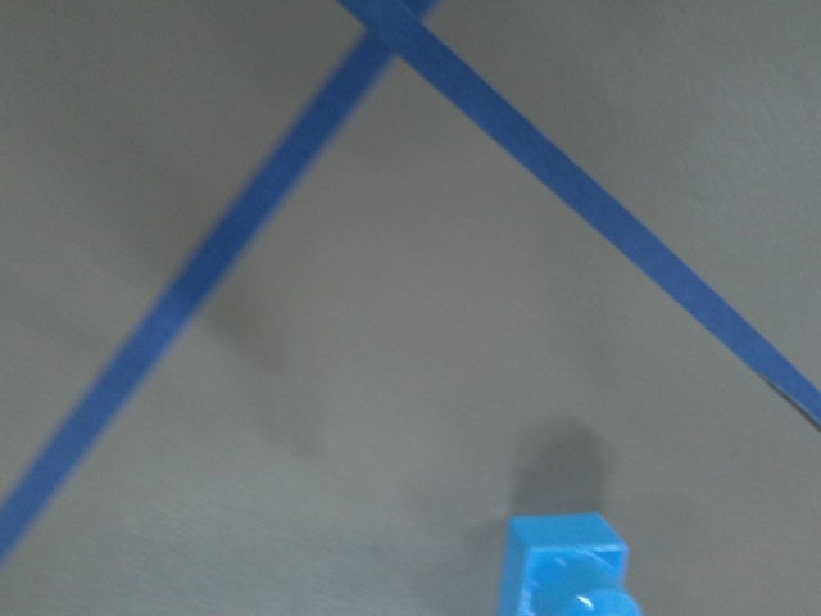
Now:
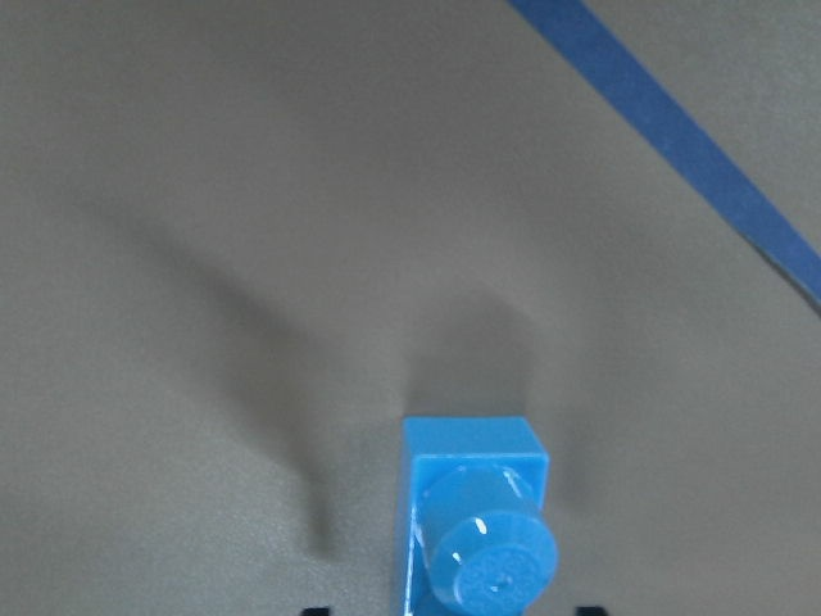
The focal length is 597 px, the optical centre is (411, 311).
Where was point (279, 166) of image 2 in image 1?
[414, 326]
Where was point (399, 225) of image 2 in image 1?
[498, 364]
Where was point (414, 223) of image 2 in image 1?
[510, 363]
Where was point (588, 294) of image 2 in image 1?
[635, 409]
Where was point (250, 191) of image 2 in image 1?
[393, 345]
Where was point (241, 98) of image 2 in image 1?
[391, 280]
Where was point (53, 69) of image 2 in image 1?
[261, 265]
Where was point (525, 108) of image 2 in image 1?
[589, 280]
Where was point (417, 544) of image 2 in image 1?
[520, 612]
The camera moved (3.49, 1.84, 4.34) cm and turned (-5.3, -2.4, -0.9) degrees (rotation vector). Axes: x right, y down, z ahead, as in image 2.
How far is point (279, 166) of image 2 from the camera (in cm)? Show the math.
In image 1: (414, 326)
Lens distortion: small
Corrected for the turn = (414, 326) rotated by (5.3, 2.4, 0.9) degrees = (439, 271)
Disparity in x = 439 − 279 = 160 px
Pixels from centre = 439 − 411 = 28 px
Depth = (focal length × move right − pixels from centre × move ahead) / disparity = (597 × 3.49 − 28 × 4.34) / 160 = (2083.53 − 121.52) / 160 = 1962.01 / 160 = 12.3 cm
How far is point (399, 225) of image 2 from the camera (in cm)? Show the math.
In image 1: (498, 364)
Lens distortion: small
Corrected for the turn = (498, 364) rotated by (5.3, 2.4, 0.9) degrees = (523, 310)
Disparity in x = 523 − 399 = 124 px
Pixels from centre = 523 − 411 = 112 px
Depth = (focal length × move right − pixels from centre × move ahead) / disparity = (597 × 3.49 − 112 × 4.34) / 124 = (2083.53 − 486.08) / 124 = 1597.45 / 124 = 12.9 cm
